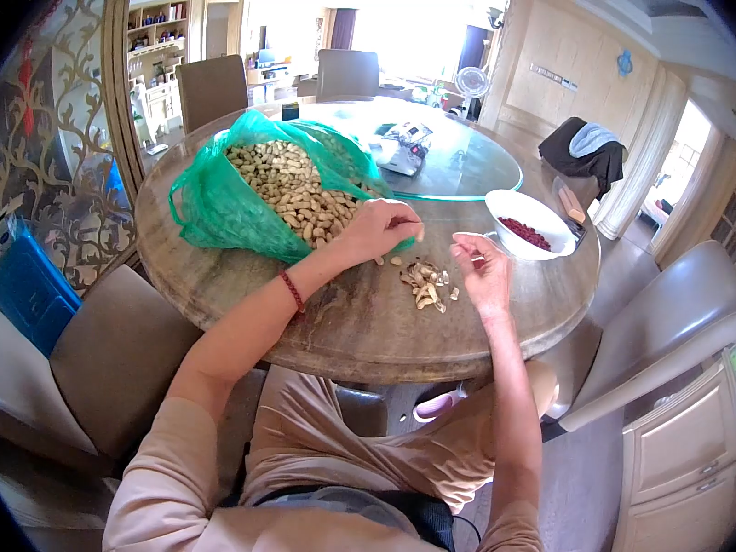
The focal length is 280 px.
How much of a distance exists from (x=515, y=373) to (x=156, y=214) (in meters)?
0.705

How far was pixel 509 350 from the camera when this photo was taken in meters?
0.310

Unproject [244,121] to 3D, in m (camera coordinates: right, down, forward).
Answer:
(-0.237, -0.295, 0.444)

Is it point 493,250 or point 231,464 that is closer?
point 493,250

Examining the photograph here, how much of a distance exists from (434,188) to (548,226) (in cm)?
27.2

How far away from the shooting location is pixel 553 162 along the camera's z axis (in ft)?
3.685

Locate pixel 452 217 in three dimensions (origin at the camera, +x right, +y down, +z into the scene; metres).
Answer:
(0.170, -0.118, 0.547)

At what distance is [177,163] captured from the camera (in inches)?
25.20

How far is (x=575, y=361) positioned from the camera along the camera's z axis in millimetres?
665

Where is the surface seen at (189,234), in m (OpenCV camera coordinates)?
(-0.273, -0.065, 0.366)

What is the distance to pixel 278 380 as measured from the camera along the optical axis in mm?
546

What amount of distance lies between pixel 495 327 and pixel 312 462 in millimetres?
352

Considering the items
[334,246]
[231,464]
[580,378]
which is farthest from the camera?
[580,378]

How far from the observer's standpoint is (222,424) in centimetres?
49.7

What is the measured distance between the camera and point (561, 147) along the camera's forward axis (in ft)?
3.502

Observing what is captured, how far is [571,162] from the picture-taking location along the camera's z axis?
998 millimetres

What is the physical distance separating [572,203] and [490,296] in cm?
59.5

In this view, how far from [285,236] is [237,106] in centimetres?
248.8

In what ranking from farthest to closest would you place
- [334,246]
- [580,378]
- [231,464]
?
[580,378]
[231,464]
[334,246]

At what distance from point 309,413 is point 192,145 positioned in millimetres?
854

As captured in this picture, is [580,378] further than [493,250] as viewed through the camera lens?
Yes

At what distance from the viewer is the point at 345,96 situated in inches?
60.75
